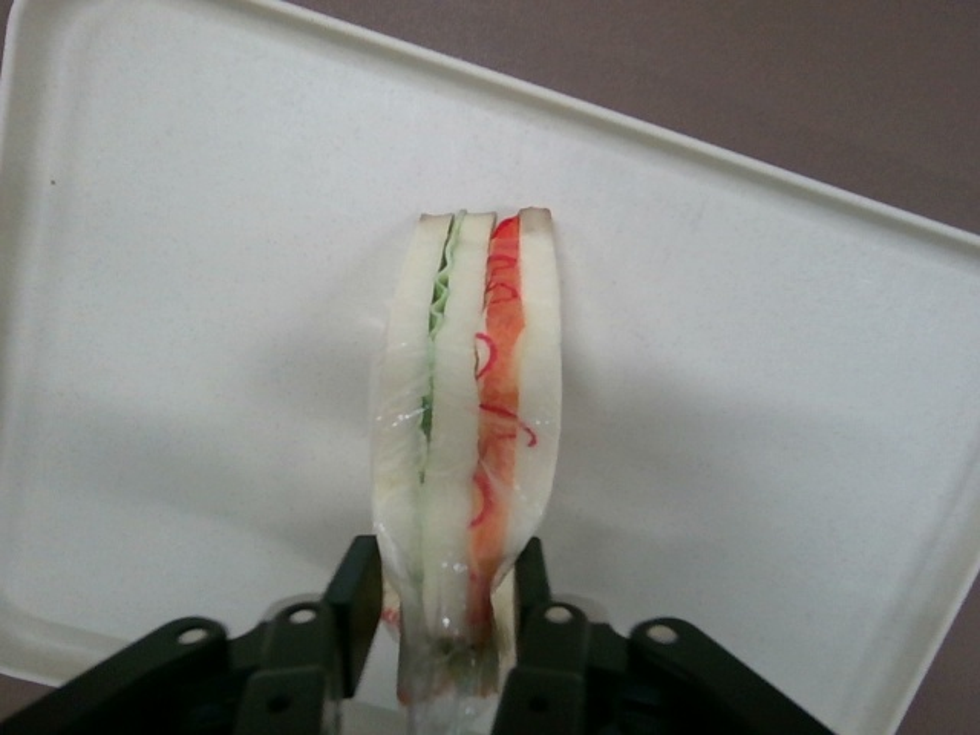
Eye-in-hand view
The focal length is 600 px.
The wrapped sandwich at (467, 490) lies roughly 0.030 m from the fingertips.
